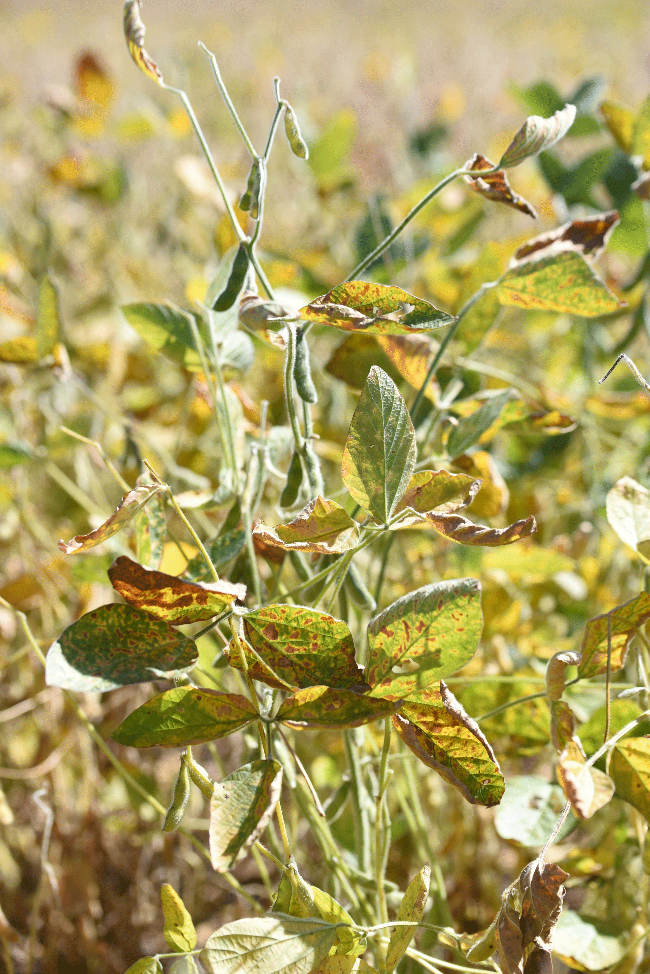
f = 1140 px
The estimated distance from the leaf with brown spots seen at (375, 310) to the fuzzy green pod seen at (178, 799) is 27.3 cm.
Measured in 3D, the distance from the dried leaf seen at (113, 520) to the green leaf seen at (378, 448) is 13.8 cm.
The distance separating the spot at pixel (265, 640) and the spot at pixel (401, 637) is roughly 7.3 cm.
A string stretched from the spot at pixel (640, 756) to the spot at pixel (308, 707) would measure 19.7 cm.
The depth of the fuzzy green pod seen at (178, 799) is 57.8 cm.
